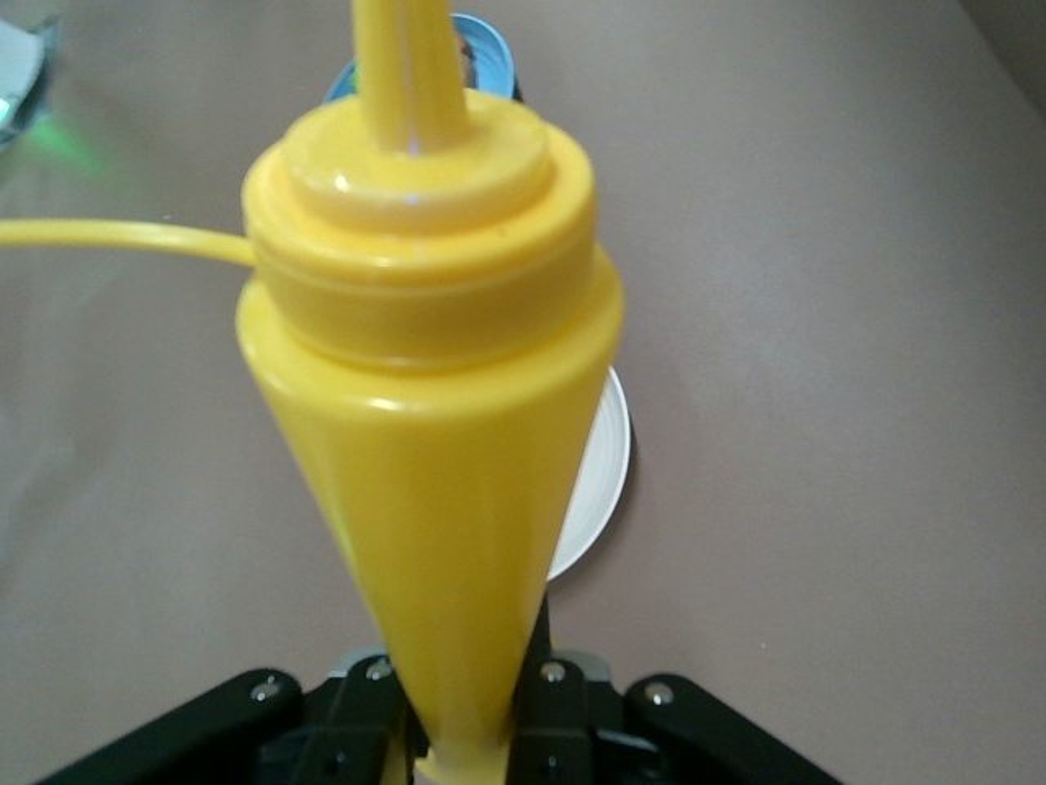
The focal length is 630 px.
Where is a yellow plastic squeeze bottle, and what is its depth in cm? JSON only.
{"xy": [430, 314], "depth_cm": 5.9}
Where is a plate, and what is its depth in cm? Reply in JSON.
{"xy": [605, 465], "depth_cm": 40.1}
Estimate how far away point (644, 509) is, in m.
0.400
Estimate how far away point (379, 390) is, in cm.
6.2
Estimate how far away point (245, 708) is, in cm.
10.5
